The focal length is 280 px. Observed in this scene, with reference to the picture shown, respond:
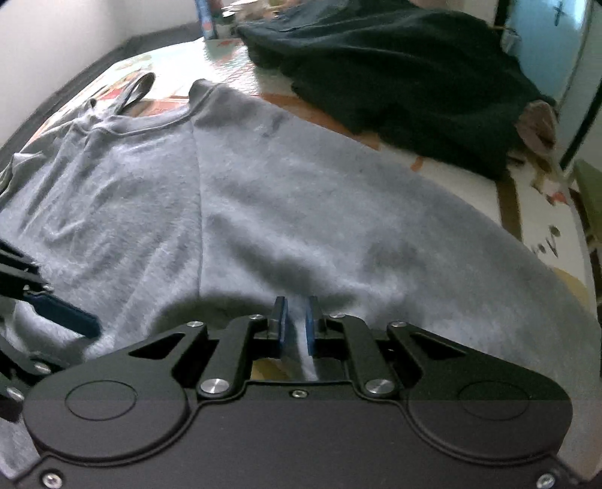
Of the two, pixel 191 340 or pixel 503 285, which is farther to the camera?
pixel 503 285

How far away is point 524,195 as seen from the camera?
21.5 cm

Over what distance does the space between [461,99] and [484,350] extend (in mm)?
226

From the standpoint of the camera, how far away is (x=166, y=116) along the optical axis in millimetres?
292

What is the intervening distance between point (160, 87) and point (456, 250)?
0.488 meters

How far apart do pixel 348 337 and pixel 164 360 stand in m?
0.054

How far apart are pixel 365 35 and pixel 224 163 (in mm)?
203

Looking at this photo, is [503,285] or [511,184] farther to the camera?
[511,184]

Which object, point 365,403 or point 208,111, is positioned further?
point 208,111

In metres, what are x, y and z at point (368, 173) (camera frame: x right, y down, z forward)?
(0.059, -0.050, 0.220)

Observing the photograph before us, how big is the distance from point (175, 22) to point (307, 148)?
1674 millimetres

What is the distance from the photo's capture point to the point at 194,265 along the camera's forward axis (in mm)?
171

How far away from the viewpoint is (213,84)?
0.282 metres

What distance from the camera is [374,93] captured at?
246mm

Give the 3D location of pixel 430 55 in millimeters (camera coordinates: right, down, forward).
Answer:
(138, -186, 223)

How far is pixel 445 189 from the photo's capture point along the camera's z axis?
0.202 metres

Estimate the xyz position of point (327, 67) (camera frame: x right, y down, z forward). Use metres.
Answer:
(0.035, -0.184, 0.269)

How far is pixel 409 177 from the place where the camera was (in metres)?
0.213

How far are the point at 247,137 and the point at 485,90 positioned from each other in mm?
254

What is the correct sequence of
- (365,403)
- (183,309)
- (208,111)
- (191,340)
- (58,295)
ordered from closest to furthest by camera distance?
1. (365,403)
2. (191,340)
3. (183,309)
4. (58,295)
5. (208,111)

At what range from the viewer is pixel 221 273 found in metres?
0.167

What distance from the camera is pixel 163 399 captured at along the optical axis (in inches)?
1.86

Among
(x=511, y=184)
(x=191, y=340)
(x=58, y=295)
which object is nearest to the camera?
(x=191, y=340)
